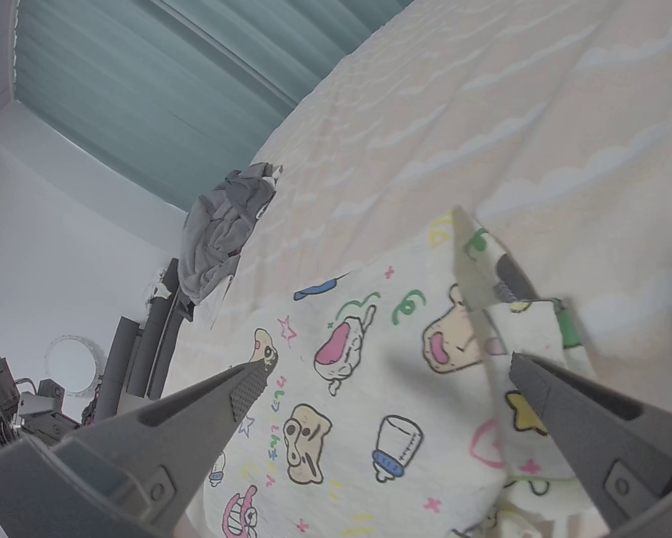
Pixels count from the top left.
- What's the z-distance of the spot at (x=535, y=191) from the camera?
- 11.1 centimetres
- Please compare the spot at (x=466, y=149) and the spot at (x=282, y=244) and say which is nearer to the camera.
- The spot at (x=466, y=149)
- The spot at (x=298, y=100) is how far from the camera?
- 131.5 centimetres
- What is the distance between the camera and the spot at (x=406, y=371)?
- 11.1 centimetres
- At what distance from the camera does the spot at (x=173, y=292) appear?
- 213.3 centimetres
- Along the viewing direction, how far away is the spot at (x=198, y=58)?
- 109.5 centimetres
